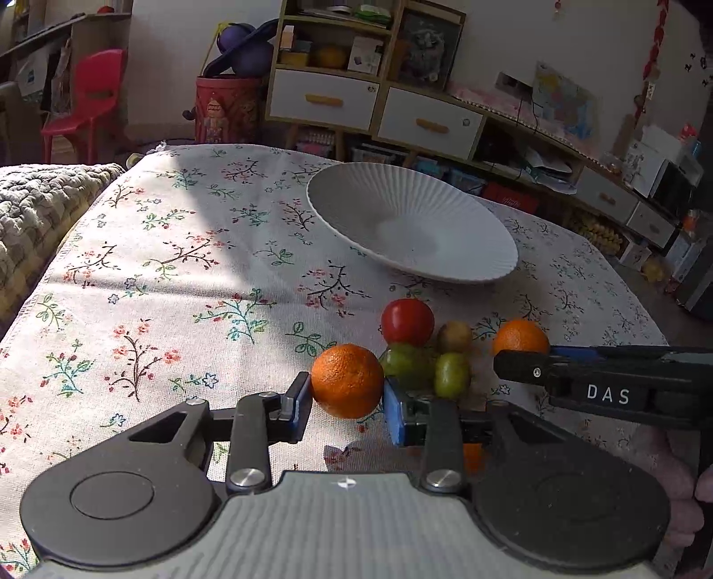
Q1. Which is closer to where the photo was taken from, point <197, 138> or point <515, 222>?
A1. Point <515, 222>.

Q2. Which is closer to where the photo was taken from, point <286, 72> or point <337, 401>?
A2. Point <337, 401>.

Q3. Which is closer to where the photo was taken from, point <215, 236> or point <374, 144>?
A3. Point <215, 236>.

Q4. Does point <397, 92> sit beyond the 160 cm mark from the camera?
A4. No.

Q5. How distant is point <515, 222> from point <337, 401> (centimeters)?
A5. 46.2 cm.

